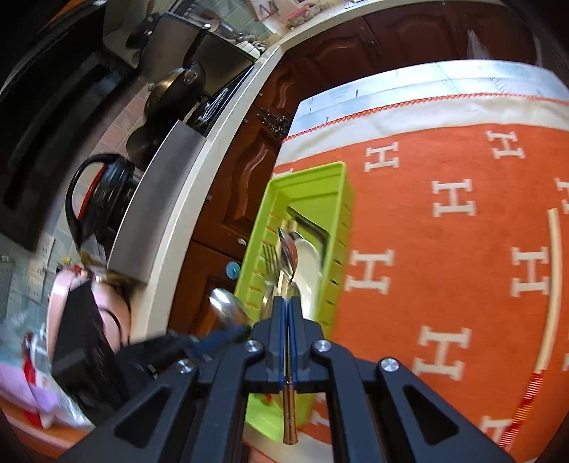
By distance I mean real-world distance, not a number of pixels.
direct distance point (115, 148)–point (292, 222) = 35.0 inches
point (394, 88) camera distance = 10.7 inches
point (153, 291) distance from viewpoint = 12.5 inches
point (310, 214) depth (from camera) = 11.2 inches
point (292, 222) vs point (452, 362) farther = point (292, 222)
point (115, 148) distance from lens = 25.1 inches
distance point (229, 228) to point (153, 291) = 8.4 inches
